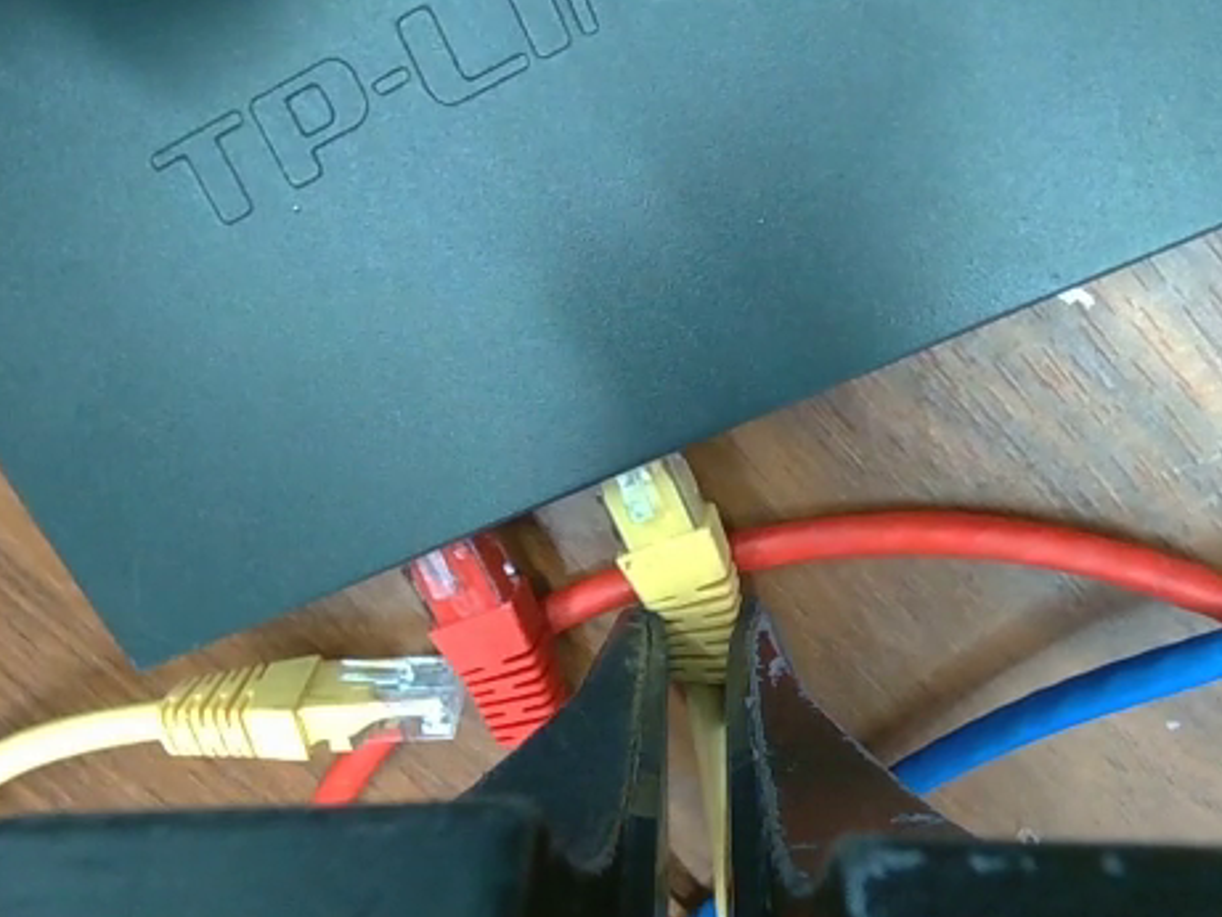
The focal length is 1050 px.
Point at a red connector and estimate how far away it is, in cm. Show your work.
Location: (489, 632)
Edges: (452, 661), (538, 605)
Size in pixels = √((538 - 452)² + (661 - 605)²) = 103 px
Physical size ≈ 1.4 cm
Depth = focal length · physical size / size in pixels = 1050 · 1.4 / 103 = 14.3 cm
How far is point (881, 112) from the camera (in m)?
0.105
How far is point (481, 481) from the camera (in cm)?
12.1
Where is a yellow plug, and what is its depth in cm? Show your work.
Location: (677, 563)
Edges: (637, 591), (731, 556)
Size in pixels = √((731 - 637)² + (591 - 556)²) = 100 px
Physical size ≈ 1.3 cm
Depth = focal length · physical size / size in pixels = 1050 · 1.3 / 100 = 13.7 cm
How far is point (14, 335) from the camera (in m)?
0.118
